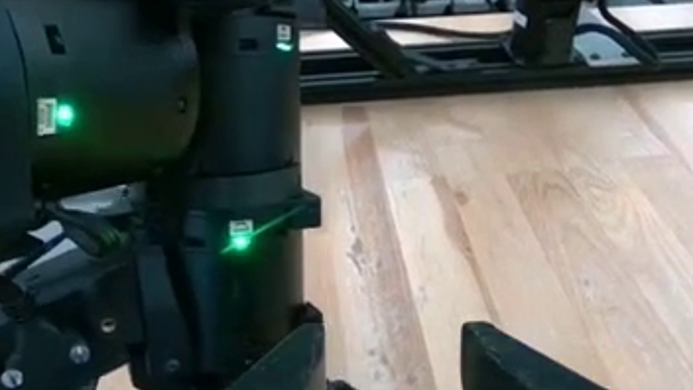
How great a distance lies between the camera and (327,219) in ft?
1.49

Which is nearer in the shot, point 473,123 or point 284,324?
point 284,324

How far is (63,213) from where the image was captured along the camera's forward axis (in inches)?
5.88

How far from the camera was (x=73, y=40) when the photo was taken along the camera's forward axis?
5.31 inches

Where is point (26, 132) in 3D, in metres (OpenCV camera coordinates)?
(-0.064, -0.012, 0.126)

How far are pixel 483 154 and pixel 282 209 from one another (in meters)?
0.35

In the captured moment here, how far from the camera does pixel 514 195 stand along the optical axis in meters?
0.47

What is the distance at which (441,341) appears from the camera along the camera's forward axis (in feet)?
1.19

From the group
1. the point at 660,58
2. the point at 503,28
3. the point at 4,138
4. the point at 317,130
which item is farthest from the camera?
the point at 503,28

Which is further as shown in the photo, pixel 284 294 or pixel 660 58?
pixel 660 58

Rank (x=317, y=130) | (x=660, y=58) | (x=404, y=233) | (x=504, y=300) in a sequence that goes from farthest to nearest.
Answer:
(x=660, y=58), (x=317, y=130), (x=404, y=233), (x=504, y=300)

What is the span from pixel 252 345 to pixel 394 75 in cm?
42.8

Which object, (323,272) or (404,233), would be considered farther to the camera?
(404,233)

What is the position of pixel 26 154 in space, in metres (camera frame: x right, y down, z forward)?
(-0.065, -0.008, 0.127)

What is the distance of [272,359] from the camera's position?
0.09 m

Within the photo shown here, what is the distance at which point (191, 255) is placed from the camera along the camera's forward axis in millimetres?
179

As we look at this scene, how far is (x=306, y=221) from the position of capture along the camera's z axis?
0.20 meters

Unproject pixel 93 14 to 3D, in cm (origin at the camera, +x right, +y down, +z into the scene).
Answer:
(-5.6, -3.9, 14.1)

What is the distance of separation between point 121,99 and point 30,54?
2.1 cm

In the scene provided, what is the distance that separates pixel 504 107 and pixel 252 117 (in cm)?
43.4

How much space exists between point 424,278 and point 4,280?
0.28m

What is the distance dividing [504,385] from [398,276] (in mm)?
322

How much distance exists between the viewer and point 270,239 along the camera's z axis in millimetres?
188
